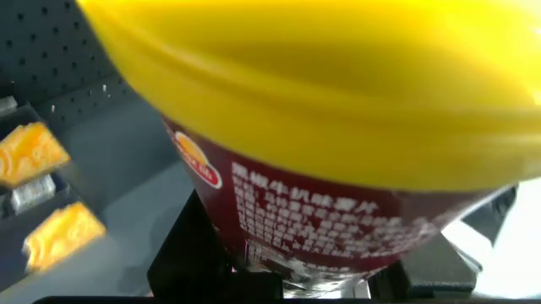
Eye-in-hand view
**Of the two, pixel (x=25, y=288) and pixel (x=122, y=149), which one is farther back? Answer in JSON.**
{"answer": "pixel (x=122, y=149)"}

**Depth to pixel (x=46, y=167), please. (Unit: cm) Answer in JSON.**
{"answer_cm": 36.8}

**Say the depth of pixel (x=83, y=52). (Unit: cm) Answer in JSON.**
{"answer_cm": 37.6}

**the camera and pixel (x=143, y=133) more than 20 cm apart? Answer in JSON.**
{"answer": true}

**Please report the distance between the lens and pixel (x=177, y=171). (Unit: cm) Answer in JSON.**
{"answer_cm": 39.5}

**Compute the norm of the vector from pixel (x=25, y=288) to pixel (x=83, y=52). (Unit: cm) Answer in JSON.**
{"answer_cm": 28.7}

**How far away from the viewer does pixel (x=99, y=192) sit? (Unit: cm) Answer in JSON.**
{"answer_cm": 36.0}

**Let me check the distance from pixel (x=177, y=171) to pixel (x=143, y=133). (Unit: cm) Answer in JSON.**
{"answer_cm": 8.6}

